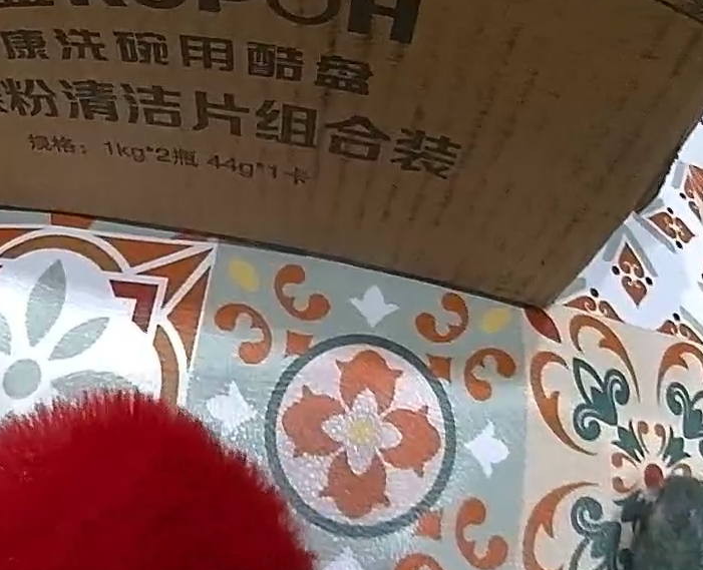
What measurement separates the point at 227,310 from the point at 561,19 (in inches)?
4.50

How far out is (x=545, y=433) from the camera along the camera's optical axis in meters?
0.165

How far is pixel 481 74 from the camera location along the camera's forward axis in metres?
0.113

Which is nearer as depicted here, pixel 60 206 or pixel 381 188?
pixel 381 188

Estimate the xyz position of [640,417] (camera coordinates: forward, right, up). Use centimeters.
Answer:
(17.4, 9.1, -3.5)

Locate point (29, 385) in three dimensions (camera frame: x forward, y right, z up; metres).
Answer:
(0.147, -0.085, -0.025)

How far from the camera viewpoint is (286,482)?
5.73 inches

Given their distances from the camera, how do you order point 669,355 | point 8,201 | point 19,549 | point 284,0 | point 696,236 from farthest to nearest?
1. point 696,236
2. point 669,355
3. point 8,201
4. point 284,0
5. point 19,549

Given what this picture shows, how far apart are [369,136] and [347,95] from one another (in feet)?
0.040

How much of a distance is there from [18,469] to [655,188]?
0.461ft

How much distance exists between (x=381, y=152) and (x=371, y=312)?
53 mm

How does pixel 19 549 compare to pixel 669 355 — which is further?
pixel 669 355

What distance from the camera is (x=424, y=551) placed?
0.468 ft

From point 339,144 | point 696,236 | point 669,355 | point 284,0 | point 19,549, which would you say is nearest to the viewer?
point 19,549

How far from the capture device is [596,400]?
0.174 metres

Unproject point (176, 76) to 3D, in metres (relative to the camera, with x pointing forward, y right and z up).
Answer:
(0.123, -0.034, 0.045)

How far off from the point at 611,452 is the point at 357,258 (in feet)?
0.303

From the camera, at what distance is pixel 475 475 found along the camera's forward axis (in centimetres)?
15.5

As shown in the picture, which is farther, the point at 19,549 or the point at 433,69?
the point at 433,69

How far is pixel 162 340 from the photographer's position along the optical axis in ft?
0.524

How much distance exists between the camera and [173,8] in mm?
107

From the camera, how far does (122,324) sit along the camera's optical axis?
0.525ft

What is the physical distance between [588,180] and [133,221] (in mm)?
124
